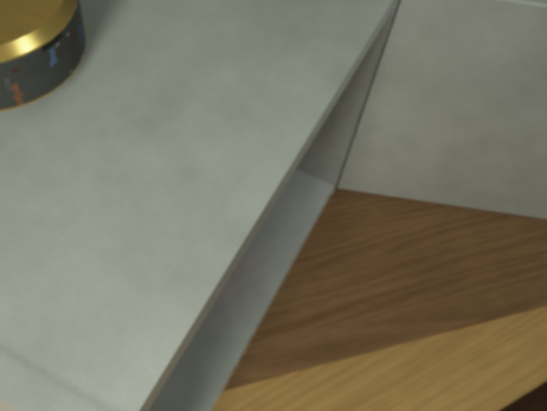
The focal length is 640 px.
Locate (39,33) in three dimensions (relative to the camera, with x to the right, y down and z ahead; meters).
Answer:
(-0.095, -0.069, 0.258)

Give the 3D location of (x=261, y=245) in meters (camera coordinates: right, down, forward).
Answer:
(-0.009, 0.029, 0.464)

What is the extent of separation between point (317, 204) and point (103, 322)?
284 mm

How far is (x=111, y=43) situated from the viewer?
307 mm

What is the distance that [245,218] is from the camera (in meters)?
0.259

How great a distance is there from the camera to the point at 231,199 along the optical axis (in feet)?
0.865

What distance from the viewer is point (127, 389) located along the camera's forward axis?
0.214 meters

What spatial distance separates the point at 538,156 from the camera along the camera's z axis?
463 mm

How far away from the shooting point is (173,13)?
324 mm

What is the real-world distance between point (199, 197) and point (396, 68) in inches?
7.84

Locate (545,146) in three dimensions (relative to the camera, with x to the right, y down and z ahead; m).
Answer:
(0.189, -0.041, 0.453)

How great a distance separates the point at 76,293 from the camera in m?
0.232

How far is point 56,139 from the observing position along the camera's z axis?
271mm

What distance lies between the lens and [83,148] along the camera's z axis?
270 mm

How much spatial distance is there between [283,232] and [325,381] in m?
0.112
